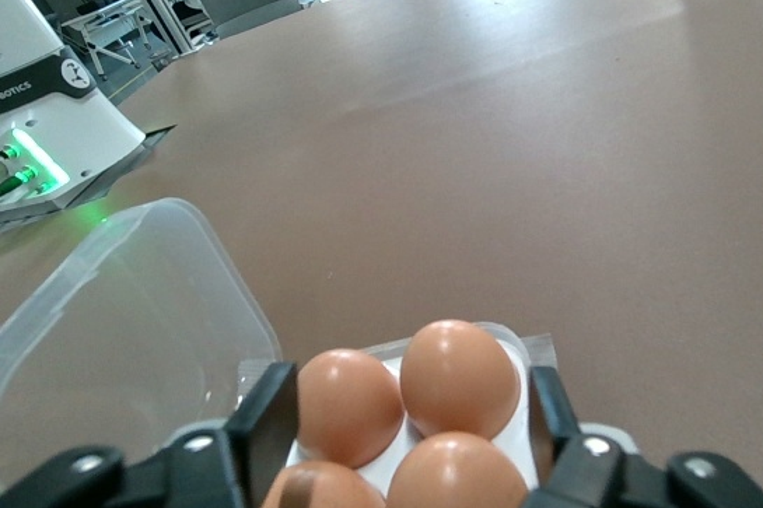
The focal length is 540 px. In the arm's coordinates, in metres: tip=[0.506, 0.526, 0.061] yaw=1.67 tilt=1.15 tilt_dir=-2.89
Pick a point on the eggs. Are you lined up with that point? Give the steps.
Eggs: at (461, 378)
Going straight down, the gripper lands at: (443, 435)
Offset right in the picture ≈ 0.009 m
Offset up in the picture ≈ 0.013 m
Picture right, in the arm's axes = (cos(yaw), sin(yaw)) = (cos(1.67), sin(1.67)) = (-0.099, 0.995)
Picture up, in the arm's axes = (-sin(yaw), cos(yaw)) = (-0.995, -0.099)
Move = offset right * picture right + offset up * picture up = 0.009 * (-0.099, 0.995) + 0.013 * (-0.995, -0.099) = (-0.014, 0.008) m
Goal = tip + move = (0.506, 0.526) + (-0.014, 0.008) = (0.492, 0.534) m
Length of the move = sqrt((-0.014)^2 + 0.008^2) = 0.016 m
Lined up (within 0.02 m)? 0.016 < 0.02, so yes
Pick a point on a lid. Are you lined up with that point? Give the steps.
Lid: at (128, 315)
Going straight down, the gripper lands at: (443, 435)
Offset right in the picture ≈ -0.090 m
Offset up in the picture ≈ 0.024 m
Picture right, in the arm's axes = (cos(yaw), sin(yaw)) = (cos(1.67), sin(1.67)) = (-0.099, 0.995)
Picture up, in the arm's axes = (-sin(yaw), cos(yaw)) = (-0.995, -0.099)
Move = offset right * picture right + offset up * picture up = -0.090 * (-0.099, 0.995) + 0.024 * (-0.995, -0.099) = (-0.015, -0.092) m
Goal = tip + move = (0.506, 0.526) + (-0.015, -0.092) = (0.491, 0.434) m
Length of the move = sqrt((-0.015)^2 + (-0.092)^2) = 0.093 m
Lined up (within 0.02 m)? 0.093 >= 0.02, so no
